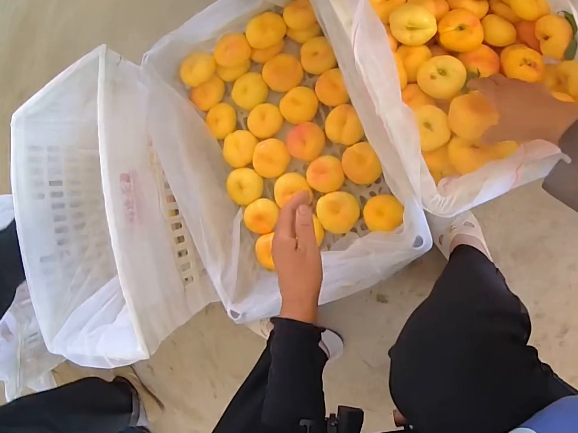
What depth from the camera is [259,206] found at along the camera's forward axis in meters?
0.667

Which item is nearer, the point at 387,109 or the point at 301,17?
the point at 387,109

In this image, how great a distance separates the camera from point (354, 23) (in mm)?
370

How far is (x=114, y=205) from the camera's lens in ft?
1.657

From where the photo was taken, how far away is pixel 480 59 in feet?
1.557

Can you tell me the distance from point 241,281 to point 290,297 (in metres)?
0.243

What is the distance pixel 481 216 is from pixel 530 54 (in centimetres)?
32.9

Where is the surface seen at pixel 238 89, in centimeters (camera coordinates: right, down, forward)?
(-10.9, -24.5, 66.7)

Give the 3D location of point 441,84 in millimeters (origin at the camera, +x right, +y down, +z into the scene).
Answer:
(208, -196, 458)

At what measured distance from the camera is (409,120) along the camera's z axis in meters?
0.369

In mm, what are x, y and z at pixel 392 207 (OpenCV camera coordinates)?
(174, -15, 589)

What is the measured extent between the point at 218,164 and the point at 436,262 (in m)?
0.476

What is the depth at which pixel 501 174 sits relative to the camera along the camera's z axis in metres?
0.332

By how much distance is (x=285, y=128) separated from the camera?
67.2 cm

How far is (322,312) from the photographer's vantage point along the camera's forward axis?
75.3 cm

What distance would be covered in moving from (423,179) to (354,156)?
257 millimetres

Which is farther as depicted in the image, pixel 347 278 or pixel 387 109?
pixel 347 278

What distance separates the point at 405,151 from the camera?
366 millimetres

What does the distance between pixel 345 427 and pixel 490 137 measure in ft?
1.293

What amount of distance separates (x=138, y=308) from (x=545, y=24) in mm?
752
